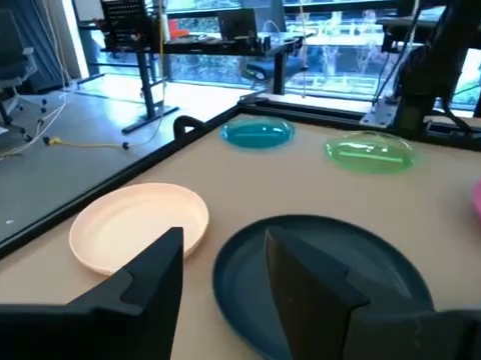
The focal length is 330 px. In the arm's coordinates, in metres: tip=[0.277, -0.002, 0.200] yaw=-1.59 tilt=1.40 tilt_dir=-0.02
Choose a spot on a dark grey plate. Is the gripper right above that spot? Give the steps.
Dark grey plate: pixel (383, 270)
Spot straight below the gripper: below the image
Gap right in the image ≈ 0.173 m
Gap up in the image ≈ 0.152 m
Image right, in the arm's axes = (cos(yaw), sin(yaw)) = (cos(-1.59), sin(-1.59)) = (-0.019, -1.000)
Image up, in the arm's axes = (-sin(yaw), cos(yaw)) = (1.000, -0.019)
Move = gap right × image right + gap up × image up = 0.173 × (-0.019, -1.000) + 0.152 × (1.000, -0.019) = (0.149, -0.176) m
New position = tip + move = (0.277, -0.002) + (0.149, -0.176) = (0.426, -0.178) m
Length of the move = √(0.149² + (-0.176)²) = 0.231 m
Lined up (within 0.02 m)? 0.231 ≥ 0.02, so no
